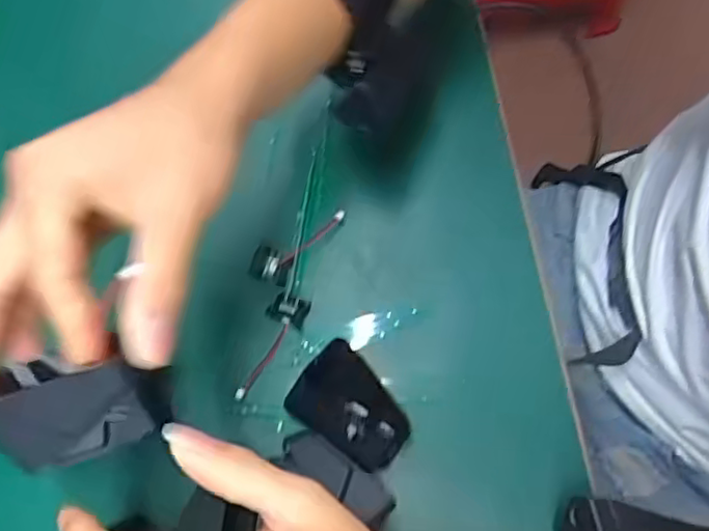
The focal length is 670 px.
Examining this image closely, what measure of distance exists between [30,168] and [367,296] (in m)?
0.211

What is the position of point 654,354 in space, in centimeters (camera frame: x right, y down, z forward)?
(20.7, 6.1, 45.7)

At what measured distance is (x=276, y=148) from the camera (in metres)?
0.464

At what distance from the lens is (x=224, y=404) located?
0.394 meters

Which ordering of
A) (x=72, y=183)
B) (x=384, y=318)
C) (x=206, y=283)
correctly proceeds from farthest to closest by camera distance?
(x=206, y=283), (x=384, y=318), (x=72, y=183)

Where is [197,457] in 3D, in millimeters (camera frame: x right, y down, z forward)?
(-62, 76, 268)

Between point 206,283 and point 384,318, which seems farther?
point 206,283

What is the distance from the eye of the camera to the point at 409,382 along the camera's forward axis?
0.398 meters

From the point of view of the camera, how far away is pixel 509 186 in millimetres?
442

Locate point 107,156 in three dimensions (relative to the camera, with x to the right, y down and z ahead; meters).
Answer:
(-0.091, -0.040, 0.250)

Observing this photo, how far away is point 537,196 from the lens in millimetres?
579

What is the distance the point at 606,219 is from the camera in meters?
0.516

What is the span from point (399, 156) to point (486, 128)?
6.0cm

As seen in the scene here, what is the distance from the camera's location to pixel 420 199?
438mm

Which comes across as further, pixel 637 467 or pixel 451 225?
pixel 637 467

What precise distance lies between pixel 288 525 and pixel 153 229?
4.95 inches

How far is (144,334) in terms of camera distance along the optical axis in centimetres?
24.6

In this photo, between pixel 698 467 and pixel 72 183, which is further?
pixel 698 467

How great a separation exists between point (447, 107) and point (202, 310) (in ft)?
0.671

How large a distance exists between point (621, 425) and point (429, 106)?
10.62 inches

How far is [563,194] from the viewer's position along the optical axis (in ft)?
1.895

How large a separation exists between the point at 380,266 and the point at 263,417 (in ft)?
0.379

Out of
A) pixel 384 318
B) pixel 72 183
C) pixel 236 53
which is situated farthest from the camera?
pixel 384 318
